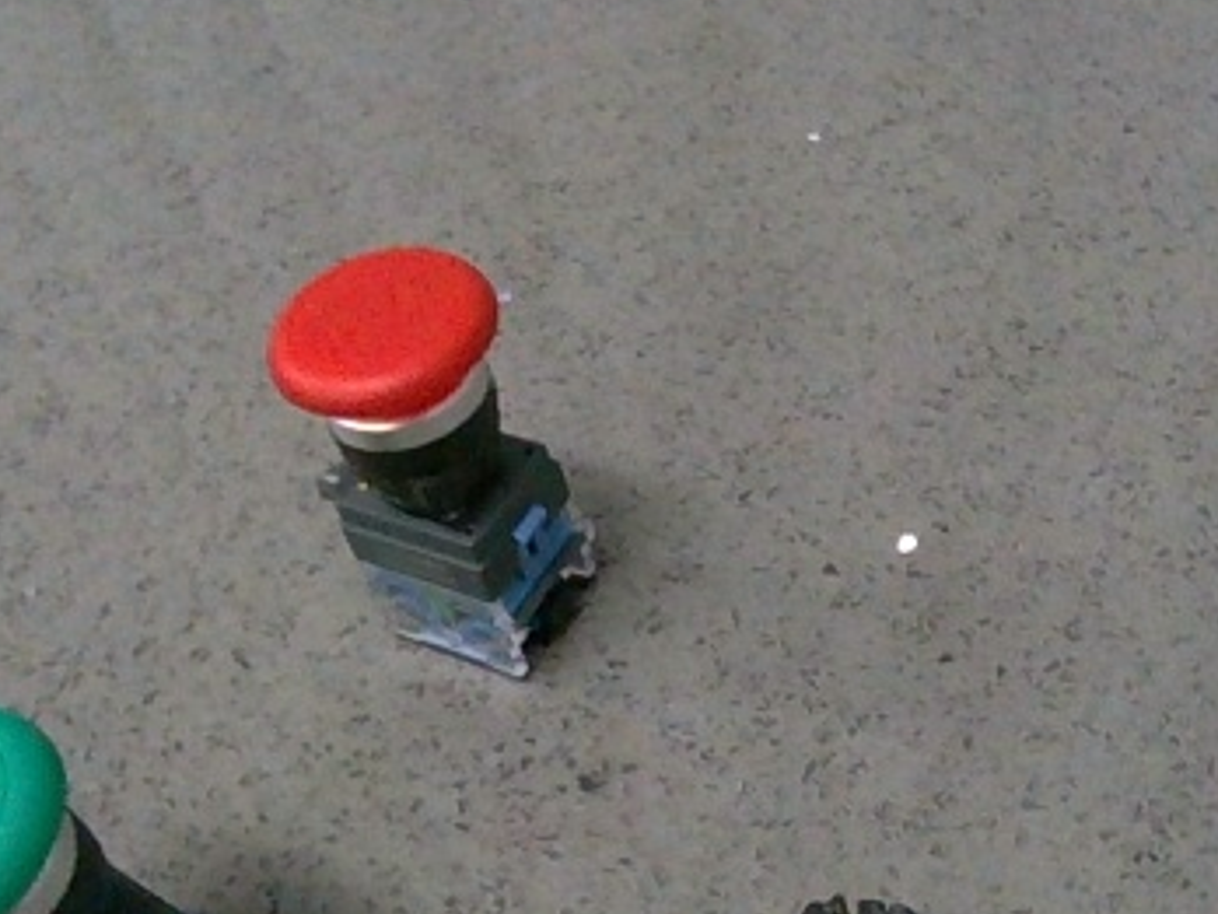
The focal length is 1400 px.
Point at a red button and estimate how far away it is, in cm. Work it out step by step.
Location: (386, 334)
Edge pixels: (274, 336), (491, 336)
Span in the image = 491 - 274 = 217 px
Real span: about 3.6 cm
Depth = focal length * real span / span in the image = 1400 * 3.6 / 217 = 23.2 cm
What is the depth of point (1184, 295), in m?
0.318
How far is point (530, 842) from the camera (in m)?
0.254
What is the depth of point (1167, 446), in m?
0.292
